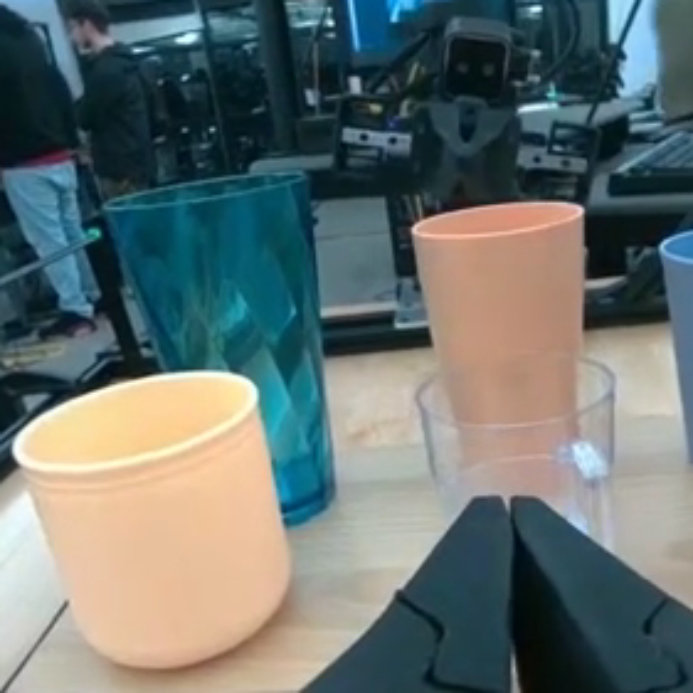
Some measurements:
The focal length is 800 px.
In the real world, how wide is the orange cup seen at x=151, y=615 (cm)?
Somewhere near 7.8 cm.
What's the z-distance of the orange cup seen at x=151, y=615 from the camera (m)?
Roughly 0.279 m from the viewpoint.
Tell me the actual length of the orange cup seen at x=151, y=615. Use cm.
Around 11.6 cm, longest side.
